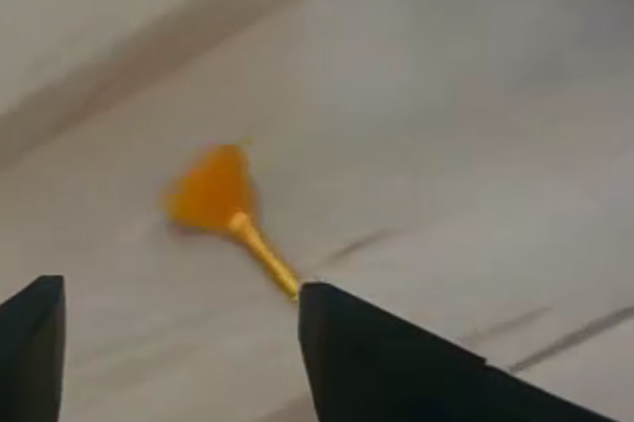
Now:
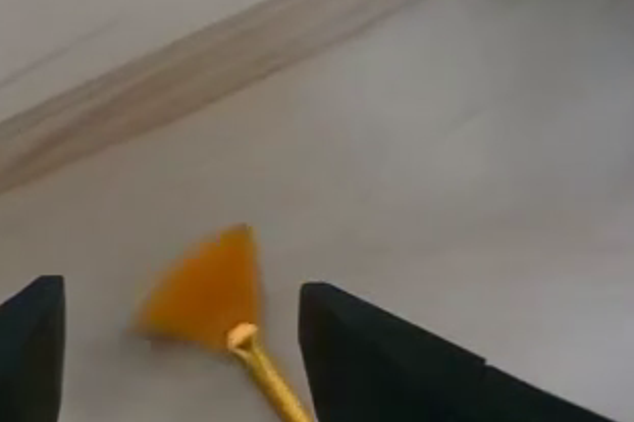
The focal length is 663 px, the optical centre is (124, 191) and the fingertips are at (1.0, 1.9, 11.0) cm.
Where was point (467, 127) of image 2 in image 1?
[390, 56]
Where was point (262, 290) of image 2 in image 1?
[252, 187]
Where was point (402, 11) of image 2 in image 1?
out of view
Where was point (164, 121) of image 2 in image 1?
[172, 70]
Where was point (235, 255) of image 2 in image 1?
[229, 164]
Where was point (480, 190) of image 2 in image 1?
[407, 100]
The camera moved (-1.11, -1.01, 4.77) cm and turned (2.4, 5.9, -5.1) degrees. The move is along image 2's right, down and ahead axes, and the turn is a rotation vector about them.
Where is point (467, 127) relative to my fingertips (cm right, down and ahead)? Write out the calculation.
Match in image 1: (390, 56)
Lens distortion: small
With the camera's turn undone = (390, 56) rotated by (-2.4, -5.9, 5.1) degrees = (321, 109)
Parallax in x = 321 − 467 = -146 px
Pixels from centre = 321 − 124 = 197 px
Depth = (focal length × move right − pixels from centre × move ahead) / parallax = (663 × (-1.11) − 197 × 4.77) / (-146) = (-735.93 − 939.69) / (-146) = -1675.62 / (-146) = 11.5 cm
Right of the camera = (x − centre x) × depth / focal length = (467 − 124) × 11.5 / 663 = 5.9 cm
Down from the camera = (y − centre y) × depth / focal length = (127 − 191) × 11.5 / 663 = -1.1 cm
Offset = (right, down, depth) − fingertips = (5.9, -1.1, 11.5) − (1.0, 1.9, 11.0) = (4.9, -3.0, 0.5) cm
Between the fingers? no
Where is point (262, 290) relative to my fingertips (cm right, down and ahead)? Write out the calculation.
Match in image 1: (252, 187)
Lens distortion: small
With the camera's turn undone = (252, 187) rotated by (-2.4, -5.9, 5.1) degrees = (181, 223)
Parallax in x = 181 − 262 = -81 px
Pixels from centre = 181 − 124 = 57 px
Depth = (focal length × move right − pixels from centre × move ahead) / parallax = (663 × (-1.11) − 57 × 4.77) / (-81) = (-735.93 − 271.89) / (-81) = -1007.82 / (-81) = 12.4 cm
Right of the camera = (x − centre x) × depth / focal length = (262 − 124) × 12.4 / 663 = 2.6 cm
Down from the camera = (y − centre y) × depth / focal length = (290 − 191) × 12.4 / 663 = 1.9 cm
Offset = (right, down, depth) − fingertips = (2.6, 1.9, 12.4) − (1.0, 1.9, 11.0) = (1.6, 0.0, 1.4) cm
Between the fingers? maybe
